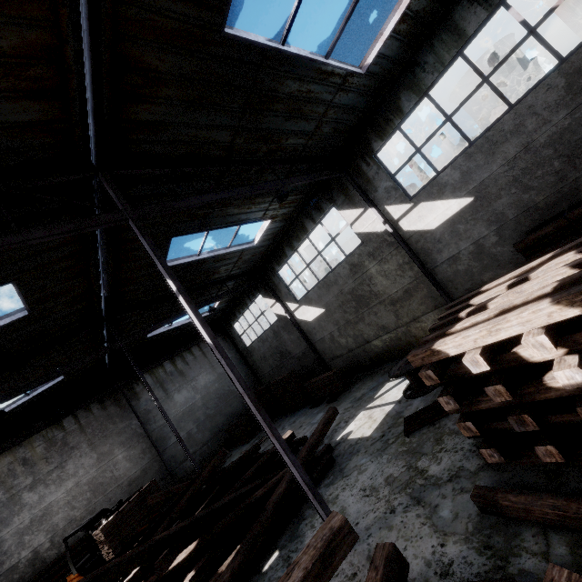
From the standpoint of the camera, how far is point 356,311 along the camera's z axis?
13.3 meters

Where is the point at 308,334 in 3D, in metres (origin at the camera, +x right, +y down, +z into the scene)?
(0.99, 2.42, 16.30)

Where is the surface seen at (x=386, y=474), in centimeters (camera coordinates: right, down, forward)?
(197, 380, 604)

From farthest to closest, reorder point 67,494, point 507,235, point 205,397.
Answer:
point 205,397, point 67,494, point 507,235

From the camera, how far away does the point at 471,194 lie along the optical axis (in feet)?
28.2

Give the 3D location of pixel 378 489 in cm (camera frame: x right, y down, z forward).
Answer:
(173, 393, 575)

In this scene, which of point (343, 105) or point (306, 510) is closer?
point (306, 510)

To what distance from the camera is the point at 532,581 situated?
294 centimetres

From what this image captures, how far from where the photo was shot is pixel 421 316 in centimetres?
1120

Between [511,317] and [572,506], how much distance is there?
2.02 metres

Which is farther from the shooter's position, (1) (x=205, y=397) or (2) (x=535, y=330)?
(1) (x=205, y=397)

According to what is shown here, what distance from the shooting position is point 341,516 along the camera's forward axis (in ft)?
9.32

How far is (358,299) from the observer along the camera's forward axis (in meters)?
13.0

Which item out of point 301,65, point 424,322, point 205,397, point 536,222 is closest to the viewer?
point 301,65

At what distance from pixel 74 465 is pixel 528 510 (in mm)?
20001

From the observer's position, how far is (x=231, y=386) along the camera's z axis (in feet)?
70.1

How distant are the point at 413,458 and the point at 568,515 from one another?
309 centimetres

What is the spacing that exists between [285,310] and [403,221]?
843 centimetres

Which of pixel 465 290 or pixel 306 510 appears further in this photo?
pixel 465 290

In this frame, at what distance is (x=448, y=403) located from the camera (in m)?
4.37

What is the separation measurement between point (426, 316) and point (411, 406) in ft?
13.7

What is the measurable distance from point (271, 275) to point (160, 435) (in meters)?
12.0

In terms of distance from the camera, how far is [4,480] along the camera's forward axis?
46.5ft
